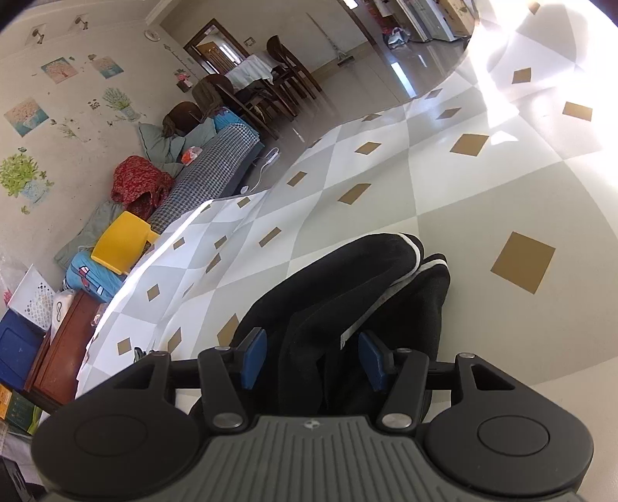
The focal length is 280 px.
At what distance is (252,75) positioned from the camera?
215.8 cm

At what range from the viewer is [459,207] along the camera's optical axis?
0.819 ft

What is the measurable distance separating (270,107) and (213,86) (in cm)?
68.0

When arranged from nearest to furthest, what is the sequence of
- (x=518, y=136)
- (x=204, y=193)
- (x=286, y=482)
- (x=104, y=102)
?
1. (x=286, y=482)
2. (x=518, y=136)
3. (x=204, y=193)
4. (x=104, y=102)

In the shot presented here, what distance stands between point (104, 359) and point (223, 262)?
1.557 feet

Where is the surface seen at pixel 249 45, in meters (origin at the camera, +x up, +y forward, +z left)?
(3.596, 3.550, 0.992)

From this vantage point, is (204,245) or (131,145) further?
(131,145)

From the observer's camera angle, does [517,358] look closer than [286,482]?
No

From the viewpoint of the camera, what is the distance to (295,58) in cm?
245.1

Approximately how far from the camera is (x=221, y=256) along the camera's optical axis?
57.8 cm

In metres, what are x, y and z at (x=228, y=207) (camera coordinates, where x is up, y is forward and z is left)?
(0.209, 0.941, 0.280)

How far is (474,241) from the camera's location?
21.7 cm

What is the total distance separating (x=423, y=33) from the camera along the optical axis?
5.977 feet

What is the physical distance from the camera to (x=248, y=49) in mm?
3603

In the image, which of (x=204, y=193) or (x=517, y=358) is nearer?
(x=517, y=358)

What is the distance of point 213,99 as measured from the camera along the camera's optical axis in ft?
6.26

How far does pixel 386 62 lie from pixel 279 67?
109.3 centimetres

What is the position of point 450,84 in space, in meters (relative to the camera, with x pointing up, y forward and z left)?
(0.425, 0.508, -0.322)

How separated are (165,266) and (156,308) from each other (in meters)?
0.15

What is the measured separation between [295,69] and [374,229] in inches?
115.08

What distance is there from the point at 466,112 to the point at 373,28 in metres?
4.54

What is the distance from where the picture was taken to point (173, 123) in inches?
81.38

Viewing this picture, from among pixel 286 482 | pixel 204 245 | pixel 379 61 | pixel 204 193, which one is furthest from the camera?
pixel 379 61
